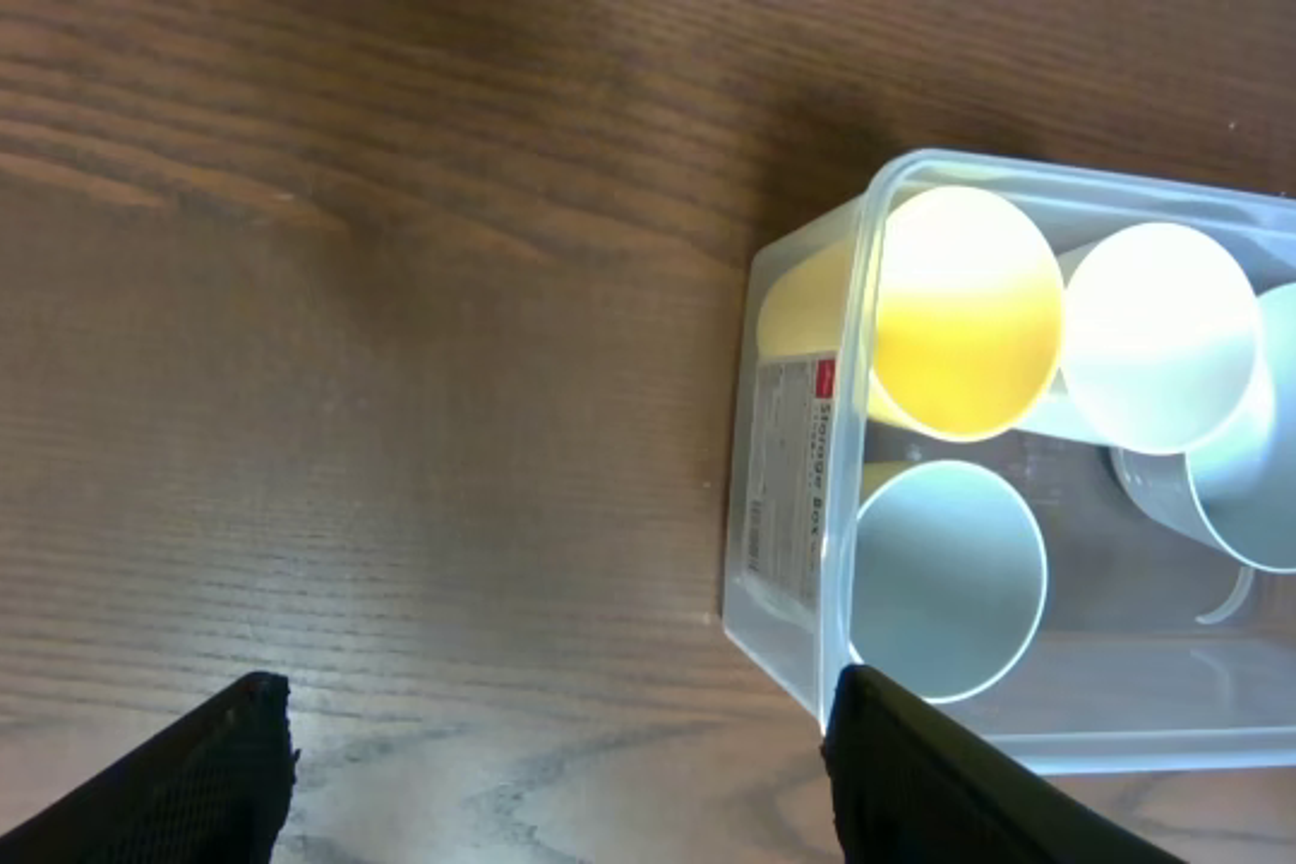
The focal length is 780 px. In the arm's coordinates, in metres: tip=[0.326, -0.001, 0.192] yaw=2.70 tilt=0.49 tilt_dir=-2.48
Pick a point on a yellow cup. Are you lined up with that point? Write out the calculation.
Yellow cup: pixel (973, 286)
Spot straight below the gripper: (422, 521)
Error right in the image ≈ 0.170 m
Error up in the image ≈ 0.082 m
Image right, in the arm's axes = (cos(yaw), sin(yaw)) = (cos(2.70), sin(2.70)) = (-0.904, 0.427)
Image up, in the arm's axes = (-sin(yaw), cos(yaw)) = (-0.427, -0.904)
Move = error right * image right + error up * image up = 0.170 * (-0.904, 0.427) + 0.082 * (-0.427, -0.904) = (-0.189, -0.002) m
Target = tip + move = (0.326, -0.001) + (-0.189, -0.002) = (0.137, -0.003) m
Distance to move = sqrt((-0.189)^2 + (-0.002)^2) = 0.189 m
Lined up (within 0.02 m)? 0.189 >= 0.02, so no
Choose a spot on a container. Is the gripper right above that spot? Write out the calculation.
Container: pixel (1153, 685)
Spot straight below the gripper: (422, 521)
Error right in the image ≈ 0.319 m
Error up in the image ≈ -0.077 m
Image right, in the arm's axes = (cos(yaw), sin(yaw)) = (cos(2.70), sin(2.70)) = (-0.904, 0.427)
Image up, in the arm's axes = (-sin(yaw), cos(yaw)) = (-0.427, -0.904)
Move = error right * image right + error up * image up = 0.319 * (-0.904, 0.427) + (-0.077) * (-0.427, -0.904) = (-0.255, 0.206) m
Target = tip + move = (0.326, -0.001) + (-0.255, 0.206) = (0.071, 0.205) m
Distance to move = sqrt((-0.255)^2 + 0.206^2) = 0.328 m
Lined up (within 0.02 m)? 0.328 >= 0.02, so no
